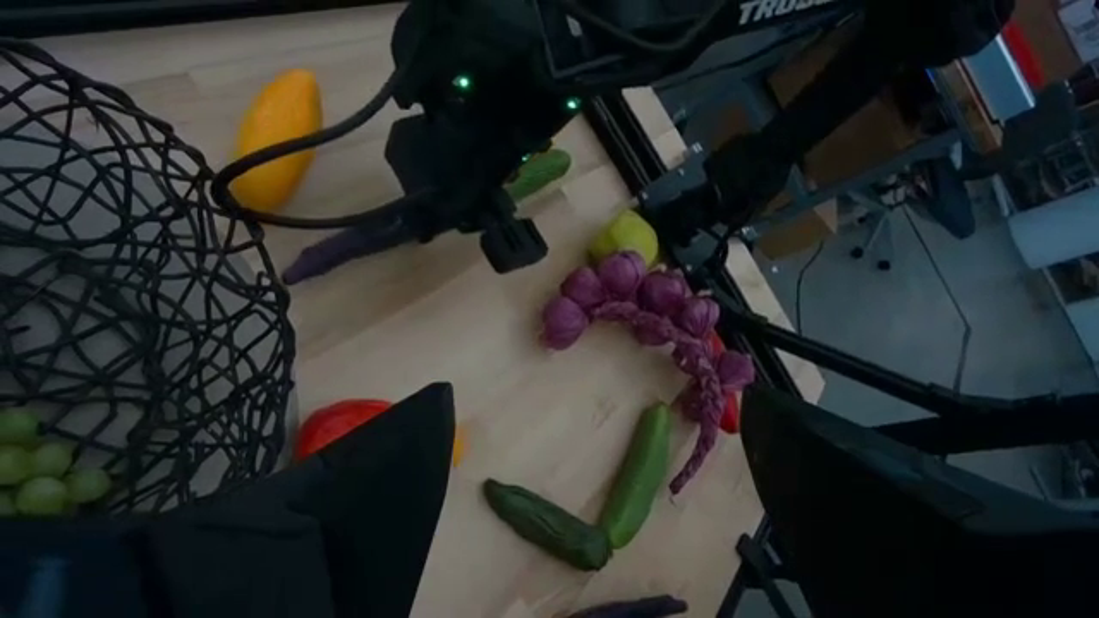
Give me the width of the green cucumber near (639, 481), please. In inches, please. Just the number. Answer: 1.8
Work out how far the smooth yellow-orange fruit near (284, 112) is from the small round yellow-green fruit near (627, 234). In inches, please. Just the number. Answer: 13.6
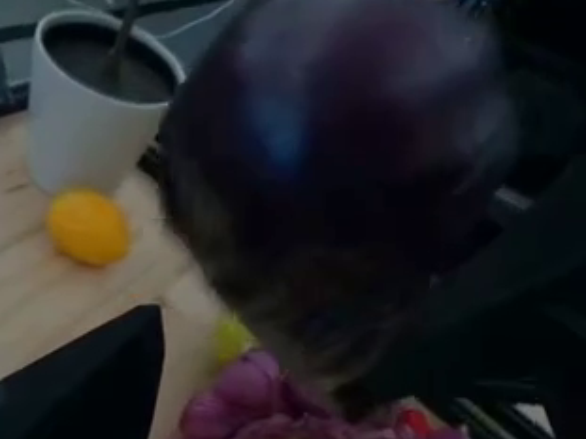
Give me the width of the orange, please. In inches, please. Just the number. Answer: 2.6
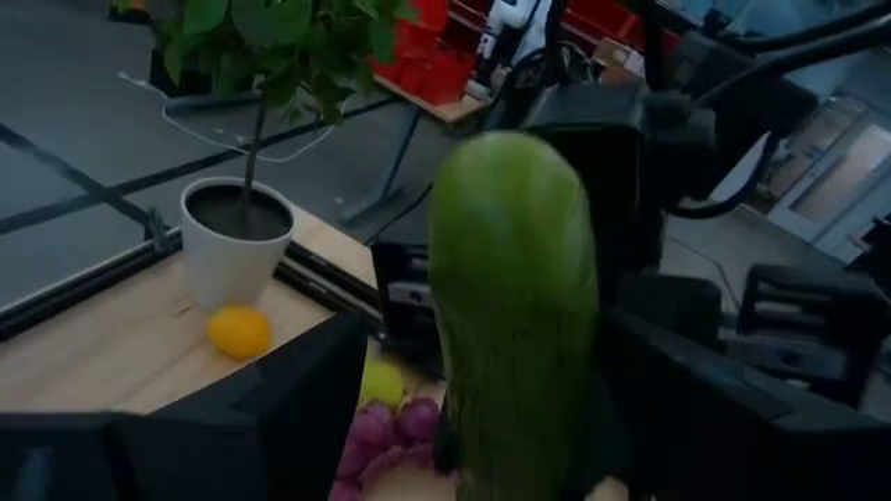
Give me the width of the smooth yellow-orange fruit near (240, 333), please. In inches, please. Just the number. Answer: 2.8
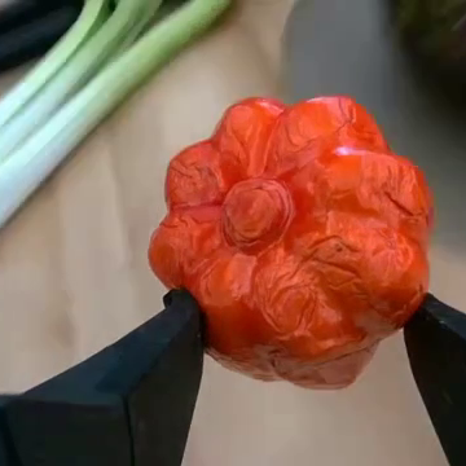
Give me the width of the red pepper near (291, 234), please. In inches, please. Just the number. Answer: 2.3
